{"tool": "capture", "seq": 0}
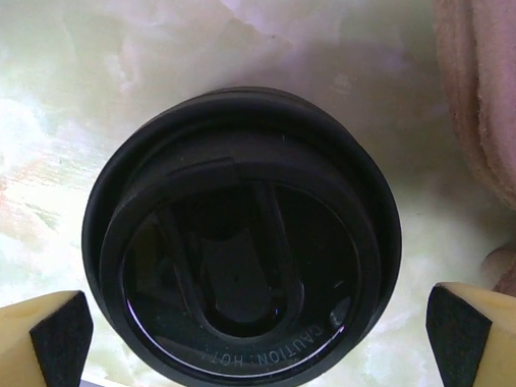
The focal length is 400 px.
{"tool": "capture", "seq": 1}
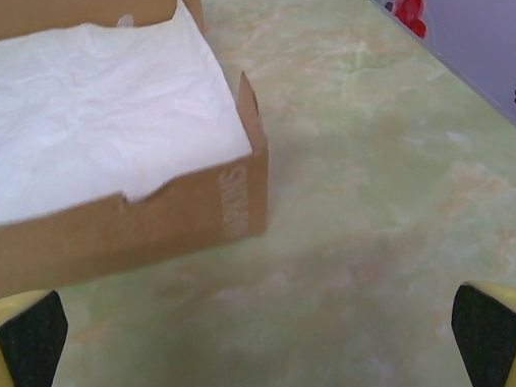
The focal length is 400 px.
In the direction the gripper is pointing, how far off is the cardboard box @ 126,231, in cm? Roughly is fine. approximately 6 centimetres
